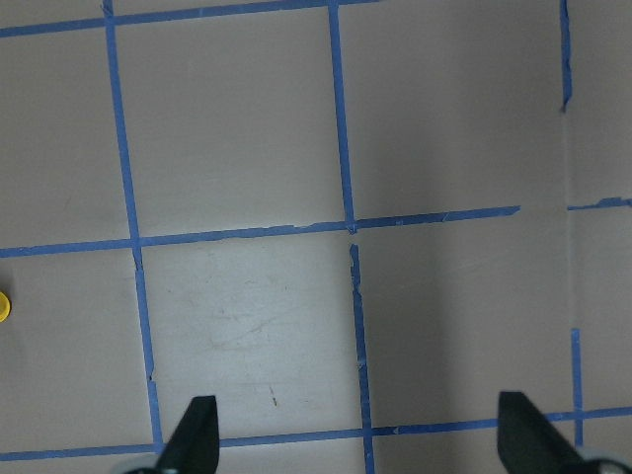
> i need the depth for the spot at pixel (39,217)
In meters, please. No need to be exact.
0.50
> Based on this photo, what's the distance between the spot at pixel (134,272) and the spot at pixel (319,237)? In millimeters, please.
209
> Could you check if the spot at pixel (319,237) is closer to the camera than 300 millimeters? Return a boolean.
false
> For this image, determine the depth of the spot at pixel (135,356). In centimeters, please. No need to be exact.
52
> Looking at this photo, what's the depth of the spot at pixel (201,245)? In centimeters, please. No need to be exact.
51
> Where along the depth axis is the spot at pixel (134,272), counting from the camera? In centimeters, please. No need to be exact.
51
